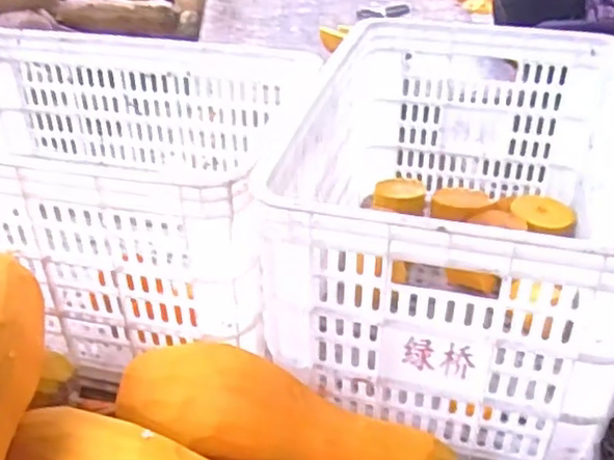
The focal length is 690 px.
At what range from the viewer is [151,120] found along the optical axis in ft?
3.230

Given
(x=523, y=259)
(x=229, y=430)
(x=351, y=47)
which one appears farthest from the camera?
(x=351, y=47)

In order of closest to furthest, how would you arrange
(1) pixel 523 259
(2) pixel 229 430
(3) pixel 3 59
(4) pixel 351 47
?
(1) pixel 523 259 < (2) pixel 229 430 < (4) pixel 351 47 < (3) pixel 3 59

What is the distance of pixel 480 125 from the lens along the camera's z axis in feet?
3.328

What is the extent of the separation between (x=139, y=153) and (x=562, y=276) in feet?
2.219

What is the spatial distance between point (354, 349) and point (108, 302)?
0.268 meters

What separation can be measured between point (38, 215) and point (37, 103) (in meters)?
0.391

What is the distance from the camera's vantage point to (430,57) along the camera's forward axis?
98.5cm

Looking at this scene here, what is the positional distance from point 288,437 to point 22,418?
23.3cm

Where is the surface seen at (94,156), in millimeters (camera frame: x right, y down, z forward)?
(-319, -110, 1028)

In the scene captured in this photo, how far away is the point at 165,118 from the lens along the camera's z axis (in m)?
0.976

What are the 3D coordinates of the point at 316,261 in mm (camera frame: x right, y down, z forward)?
(8, 27, 600)

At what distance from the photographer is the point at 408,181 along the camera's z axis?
1.053 meters

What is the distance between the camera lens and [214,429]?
0.619 m

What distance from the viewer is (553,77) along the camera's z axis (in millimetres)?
956

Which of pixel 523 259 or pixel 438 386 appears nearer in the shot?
pixel 523 259

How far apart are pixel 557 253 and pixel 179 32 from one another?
186.2 cm

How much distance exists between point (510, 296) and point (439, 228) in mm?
93

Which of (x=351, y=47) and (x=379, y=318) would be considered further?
(x=351, y=47)

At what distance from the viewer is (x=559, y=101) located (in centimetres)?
96.5

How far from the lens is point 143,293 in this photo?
71.0cm

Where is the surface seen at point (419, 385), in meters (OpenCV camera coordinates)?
(0.107, 0.149, 0.654)
